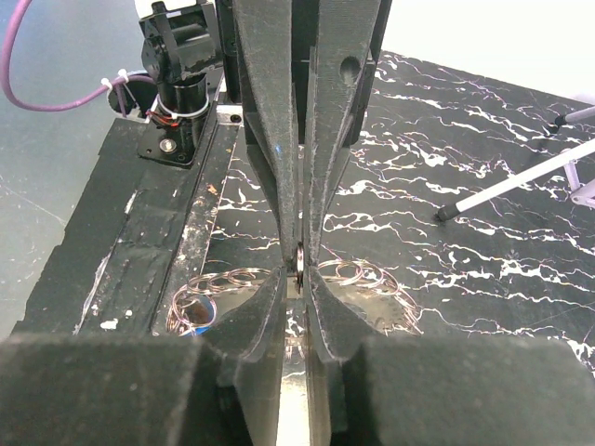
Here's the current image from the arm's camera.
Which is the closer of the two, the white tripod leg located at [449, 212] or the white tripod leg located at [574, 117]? the white tripod leg located at [449, 212]
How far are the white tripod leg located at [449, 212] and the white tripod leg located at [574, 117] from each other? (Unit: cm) 39 centimetres
